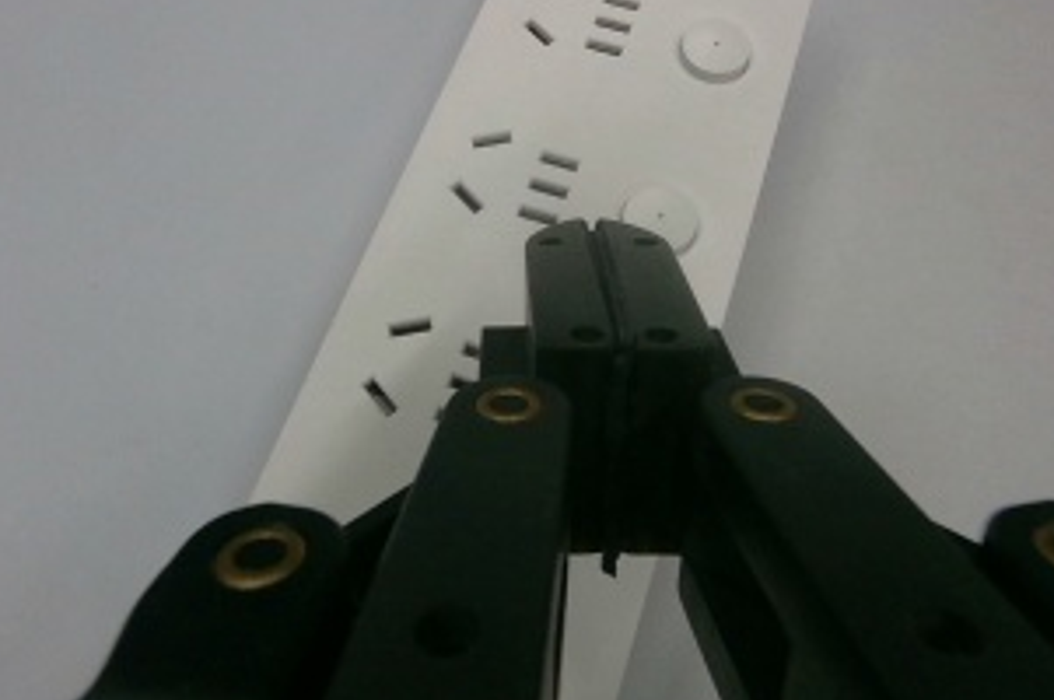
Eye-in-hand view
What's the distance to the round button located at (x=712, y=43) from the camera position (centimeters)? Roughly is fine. That's 16 centimeters.
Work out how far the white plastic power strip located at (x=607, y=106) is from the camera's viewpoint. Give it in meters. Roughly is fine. The depth is 0.15 meters.
